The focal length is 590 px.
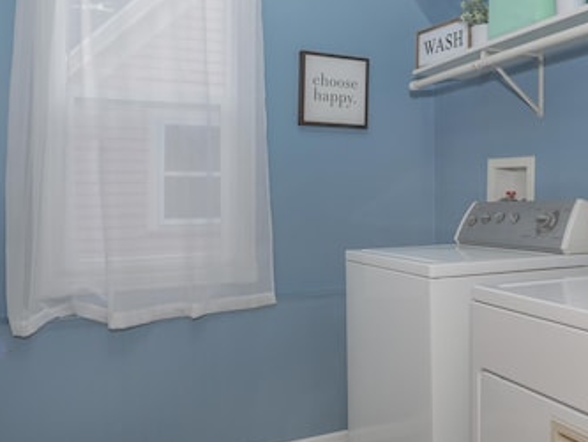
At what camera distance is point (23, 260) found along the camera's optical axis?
216 centimetres

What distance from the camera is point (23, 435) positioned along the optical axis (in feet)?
7.28

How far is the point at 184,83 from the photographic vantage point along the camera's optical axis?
7.69ft

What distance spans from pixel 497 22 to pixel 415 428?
1.37 meters

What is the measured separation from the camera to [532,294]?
125 cm

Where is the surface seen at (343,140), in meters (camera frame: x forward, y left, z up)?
(2.67, -0.23, 0.36)

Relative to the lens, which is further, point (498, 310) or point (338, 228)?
point (338, 228)

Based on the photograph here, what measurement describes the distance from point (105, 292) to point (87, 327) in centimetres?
16

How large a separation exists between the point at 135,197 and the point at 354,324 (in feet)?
3.09

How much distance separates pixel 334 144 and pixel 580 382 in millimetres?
1770

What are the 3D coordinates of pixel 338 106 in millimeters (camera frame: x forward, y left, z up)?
(2624, -205, 504)

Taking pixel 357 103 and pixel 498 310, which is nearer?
pixel 498 310

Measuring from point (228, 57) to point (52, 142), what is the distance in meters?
0.72

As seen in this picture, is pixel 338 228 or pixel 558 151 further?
pixel 338 228

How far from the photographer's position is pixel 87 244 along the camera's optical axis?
226 cm

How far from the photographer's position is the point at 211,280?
238 cm

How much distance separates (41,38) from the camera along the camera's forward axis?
2145 millimetres

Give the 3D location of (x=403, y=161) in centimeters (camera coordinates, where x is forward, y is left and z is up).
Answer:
(277, -53, 28)

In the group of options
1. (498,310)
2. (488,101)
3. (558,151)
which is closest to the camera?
(498,310)

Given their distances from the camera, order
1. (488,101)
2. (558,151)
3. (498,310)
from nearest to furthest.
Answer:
(498,310) → (558,151) → (488,101)

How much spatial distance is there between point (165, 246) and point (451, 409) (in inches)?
49.7

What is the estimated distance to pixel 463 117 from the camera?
8.50 feet

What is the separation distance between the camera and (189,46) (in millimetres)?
2352
